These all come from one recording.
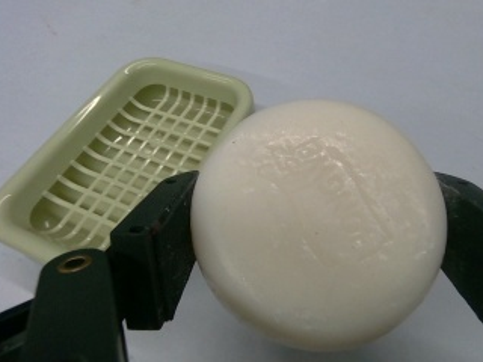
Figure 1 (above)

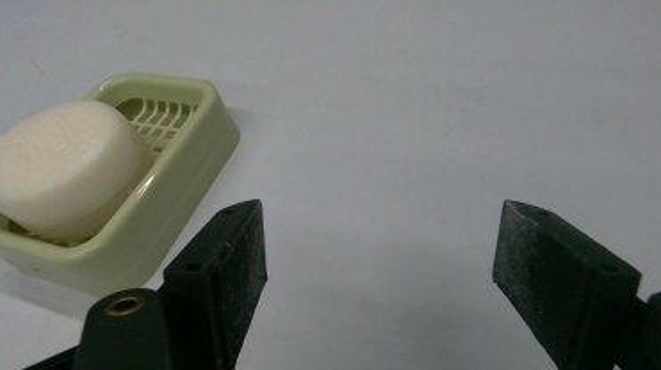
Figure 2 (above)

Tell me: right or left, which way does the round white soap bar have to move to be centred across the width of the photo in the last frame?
right

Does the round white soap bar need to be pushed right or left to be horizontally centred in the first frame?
left

